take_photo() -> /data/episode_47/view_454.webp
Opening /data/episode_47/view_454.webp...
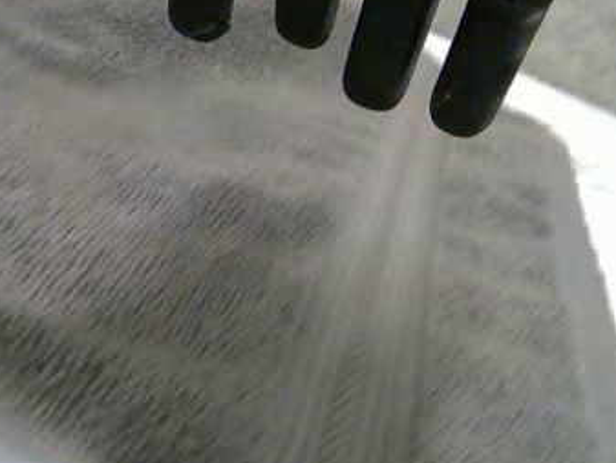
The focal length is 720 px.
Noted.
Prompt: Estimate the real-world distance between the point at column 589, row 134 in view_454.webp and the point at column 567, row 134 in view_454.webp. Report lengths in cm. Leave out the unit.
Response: 2.0

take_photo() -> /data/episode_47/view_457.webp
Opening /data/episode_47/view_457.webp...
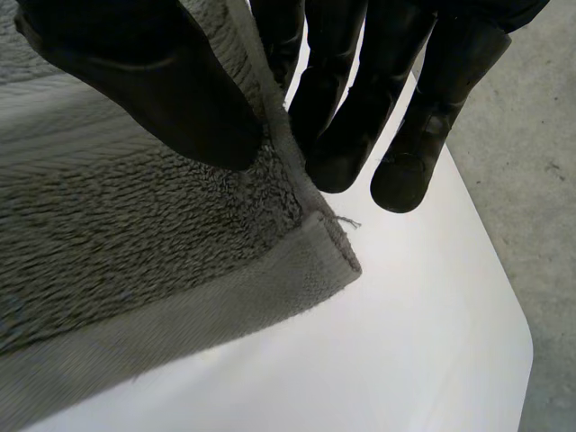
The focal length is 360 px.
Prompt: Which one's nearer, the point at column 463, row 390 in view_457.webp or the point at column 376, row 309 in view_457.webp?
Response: point at column 376, row 309 in view_457.webp

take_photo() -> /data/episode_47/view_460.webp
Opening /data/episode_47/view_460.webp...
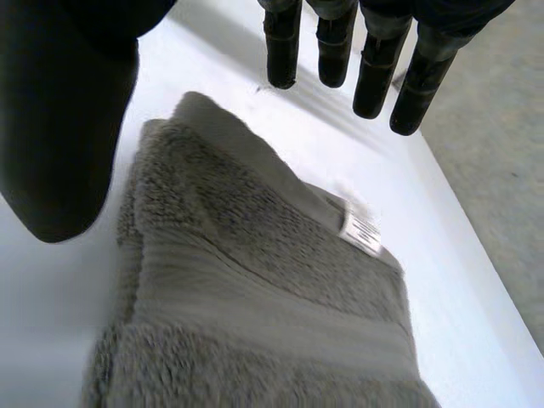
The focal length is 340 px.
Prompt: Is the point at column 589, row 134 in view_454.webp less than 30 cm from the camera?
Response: no

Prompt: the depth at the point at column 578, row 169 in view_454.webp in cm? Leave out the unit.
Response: 48.5

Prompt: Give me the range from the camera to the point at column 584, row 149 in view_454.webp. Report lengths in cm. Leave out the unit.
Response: 51.4

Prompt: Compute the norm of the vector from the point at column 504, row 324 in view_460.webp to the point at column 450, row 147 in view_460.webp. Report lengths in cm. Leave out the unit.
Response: 36.5

